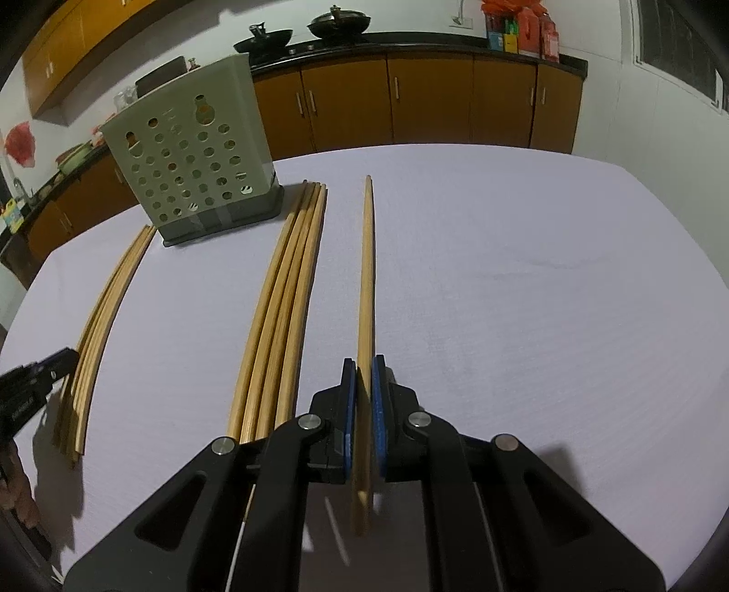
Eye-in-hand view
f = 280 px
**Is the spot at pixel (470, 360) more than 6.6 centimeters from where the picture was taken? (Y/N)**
Y

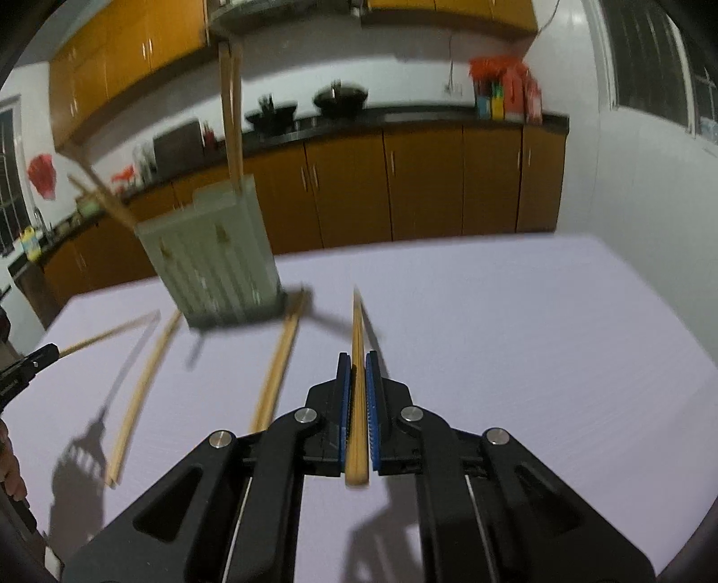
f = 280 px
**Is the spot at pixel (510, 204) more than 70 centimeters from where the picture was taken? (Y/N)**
Y

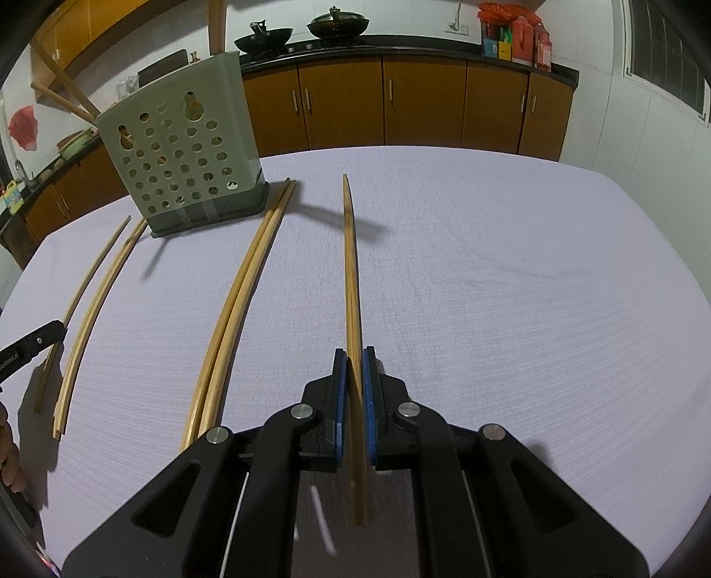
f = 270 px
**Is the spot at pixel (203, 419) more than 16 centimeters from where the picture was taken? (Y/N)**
N

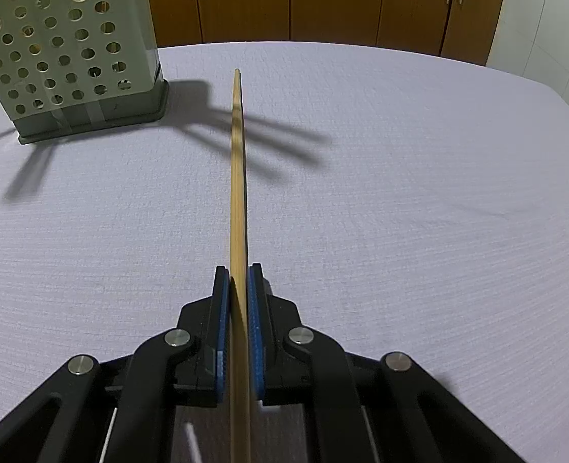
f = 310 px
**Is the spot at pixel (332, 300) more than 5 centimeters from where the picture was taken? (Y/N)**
Y

